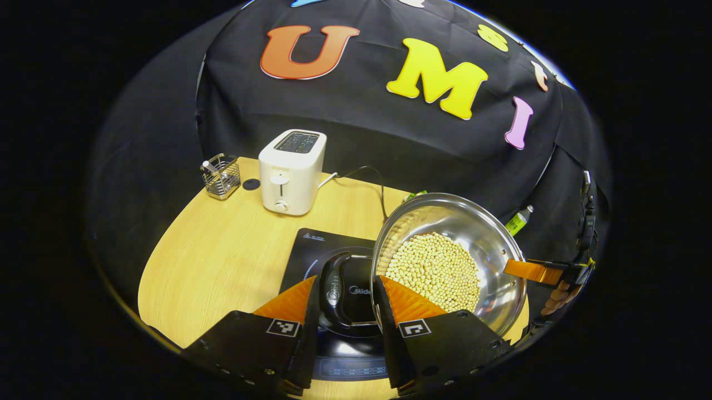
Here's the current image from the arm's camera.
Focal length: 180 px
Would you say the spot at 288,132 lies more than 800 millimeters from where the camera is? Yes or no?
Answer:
No.
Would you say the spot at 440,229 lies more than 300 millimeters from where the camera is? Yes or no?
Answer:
No.
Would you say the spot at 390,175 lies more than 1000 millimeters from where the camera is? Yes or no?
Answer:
No.
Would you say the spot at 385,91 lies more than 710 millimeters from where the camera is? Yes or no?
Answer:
No.
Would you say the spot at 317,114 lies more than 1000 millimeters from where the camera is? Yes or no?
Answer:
No.
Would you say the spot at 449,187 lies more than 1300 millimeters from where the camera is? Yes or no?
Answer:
No.
